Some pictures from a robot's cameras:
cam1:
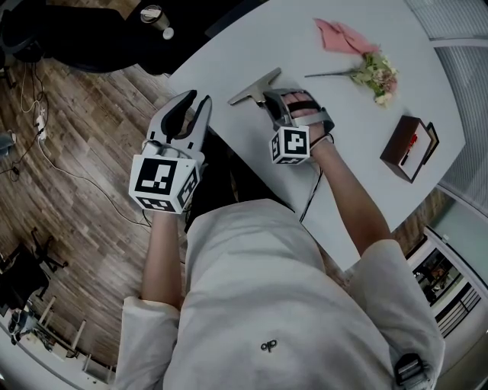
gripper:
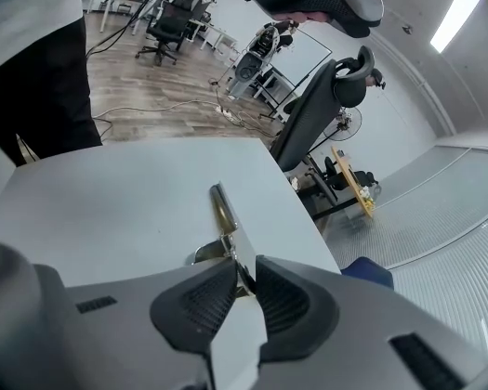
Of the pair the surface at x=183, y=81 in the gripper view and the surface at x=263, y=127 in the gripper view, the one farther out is the surface at x=263, y=127 in the gripper view.
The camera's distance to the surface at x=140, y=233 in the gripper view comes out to 4.3 in.
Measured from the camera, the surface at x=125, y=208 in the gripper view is 4.3 in away.
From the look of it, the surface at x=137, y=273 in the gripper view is 3.7 in from the camera.
